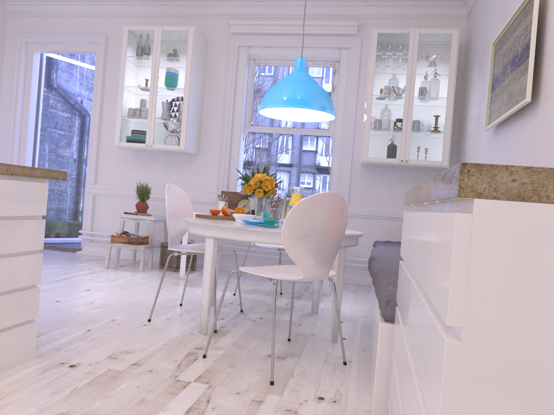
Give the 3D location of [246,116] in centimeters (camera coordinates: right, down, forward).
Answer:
(-35, -103, 553)

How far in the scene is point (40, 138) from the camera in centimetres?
619

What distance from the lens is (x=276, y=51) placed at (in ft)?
17.6

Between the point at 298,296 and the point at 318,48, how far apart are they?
8.95ft

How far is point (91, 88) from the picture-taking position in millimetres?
6719

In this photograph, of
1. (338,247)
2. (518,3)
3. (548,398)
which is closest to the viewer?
(548,398)

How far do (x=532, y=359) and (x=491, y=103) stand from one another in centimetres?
308

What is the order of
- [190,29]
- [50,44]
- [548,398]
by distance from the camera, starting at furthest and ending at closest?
[50,44], [190,29], [548,398]

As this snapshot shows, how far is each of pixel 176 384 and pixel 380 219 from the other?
3.50 m

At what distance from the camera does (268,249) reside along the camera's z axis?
527 centimetres

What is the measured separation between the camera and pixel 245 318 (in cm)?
322

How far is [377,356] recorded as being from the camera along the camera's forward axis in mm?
1705

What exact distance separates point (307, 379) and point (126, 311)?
1464 mm

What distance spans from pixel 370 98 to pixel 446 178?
4.19 metres

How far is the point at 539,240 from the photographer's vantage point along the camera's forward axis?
61cm

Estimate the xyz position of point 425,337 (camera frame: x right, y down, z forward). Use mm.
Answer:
(252, 222, 836)

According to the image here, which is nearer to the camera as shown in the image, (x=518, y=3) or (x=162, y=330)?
(x=162, y=330)

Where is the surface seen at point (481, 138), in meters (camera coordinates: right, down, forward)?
(1.61, -0.54, 3.88)

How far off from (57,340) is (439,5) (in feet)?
15.1

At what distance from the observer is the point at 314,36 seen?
5.24m

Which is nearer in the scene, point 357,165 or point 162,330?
point 162,330

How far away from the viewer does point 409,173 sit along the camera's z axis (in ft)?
16.6

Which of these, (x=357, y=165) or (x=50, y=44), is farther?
(x=50, y=44)
